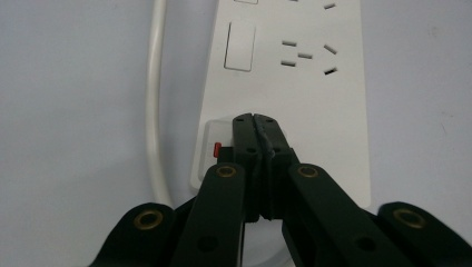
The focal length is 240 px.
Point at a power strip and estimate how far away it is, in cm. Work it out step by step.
Pixel: (312, 100)
Opposite edges: (204, 86), (365, 104)
Apparent size = sqrt((365 - 204)**2 + (104 - 86)**2) = 162 px
Actual size ~ 8.4 cm
Depth = focal length * actual size / apparent size = 240 * 8.4 / 162 = 12.4 cm
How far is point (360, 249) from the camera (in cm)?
4.9
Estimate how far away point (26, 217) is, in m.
0.117
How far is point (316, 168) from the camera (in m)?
0.078
